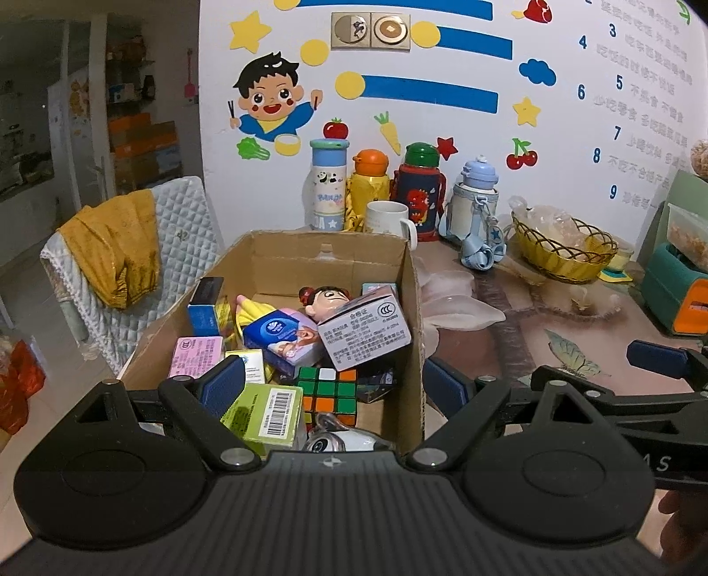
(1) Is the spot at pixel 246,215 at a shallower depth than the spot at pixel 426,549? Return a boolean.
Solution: false
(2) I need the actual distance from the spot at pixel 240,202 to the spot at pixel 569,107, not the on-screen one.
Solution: around 85.2 centimetres
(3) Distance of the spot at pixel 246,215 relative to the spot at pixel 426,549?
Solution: around 84.9 centimetres
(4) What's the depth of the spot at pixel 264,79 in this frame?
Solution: around 64.0 centimetres
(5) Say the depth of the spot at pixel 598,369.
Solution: around 32.6 centimetres
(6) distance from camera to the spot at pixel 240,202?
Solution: around 80.4 centimetres
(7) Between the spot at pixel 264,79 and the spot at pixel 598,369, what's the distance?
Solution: around 84.1 centimetres
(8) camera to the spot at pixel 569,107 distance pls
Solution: around 54.1 centimetres
